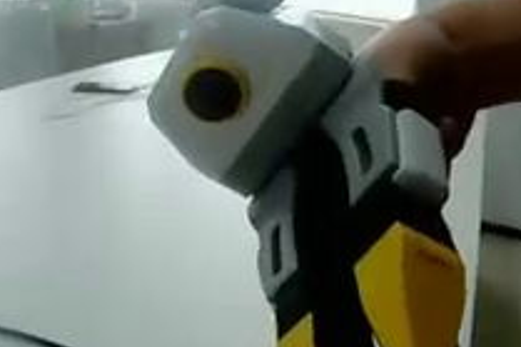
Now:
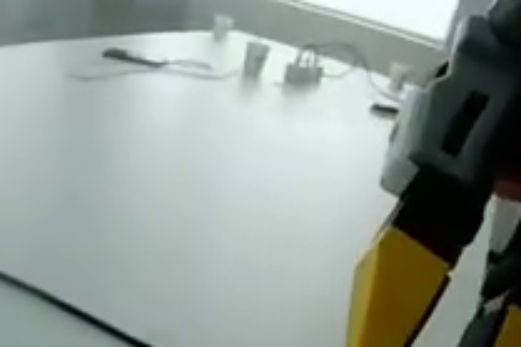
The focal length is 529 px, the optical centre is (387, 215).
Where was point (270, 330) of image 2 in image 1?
[271, 342]
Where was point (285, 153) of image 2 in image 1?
hidden
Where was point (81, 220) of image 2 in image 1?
[72, 262]
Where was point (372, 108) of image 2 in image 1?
hidden
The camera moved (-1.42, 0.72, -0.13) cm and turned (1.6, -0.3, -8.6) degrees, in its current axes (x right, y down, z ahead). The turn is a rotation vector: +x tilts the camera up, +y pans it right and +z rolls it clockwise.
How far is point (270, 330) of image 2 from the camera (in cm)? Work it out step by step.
In image 1: (271, 342)
Lens distortion: too large to triangulate
Estimated depth ≈ 44.9 cm
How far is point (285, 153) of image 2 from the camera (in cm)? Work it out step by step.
In image 1: hidden, so can't triangulate
Estimated depth ≈ 86.9 cm
